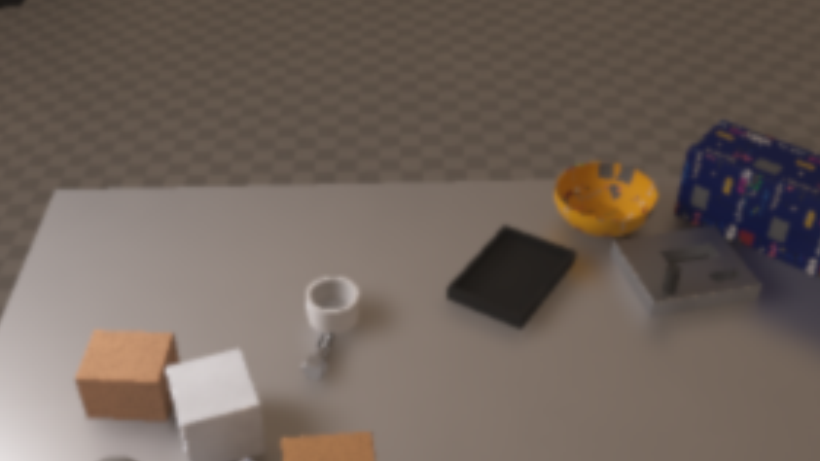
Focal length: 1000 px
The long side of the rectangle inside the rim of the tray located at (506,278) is 0.104 meters.
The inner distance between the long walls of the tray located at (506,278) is 0.070 meters.
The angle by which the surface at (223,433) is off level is 90°.
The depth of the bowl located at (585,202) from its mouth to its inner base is 0.037 meters.
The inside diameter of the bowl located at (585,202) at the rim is 0.098 meters.
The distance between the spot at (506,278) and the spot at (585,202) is 0.151 meters.
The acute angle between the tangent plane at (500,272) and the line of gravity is 89°.
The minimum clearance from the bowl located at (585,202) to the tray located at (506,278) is 0.028 meters.
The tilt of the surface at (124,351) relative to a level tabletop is 0°.
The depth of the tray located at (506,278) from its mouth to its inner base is 0.011 meters.
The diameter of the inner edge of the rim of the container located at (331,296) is 0.043 meters.
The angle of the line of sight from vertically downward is 52°.
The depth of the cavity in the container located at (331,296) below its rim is 0.026 meters.
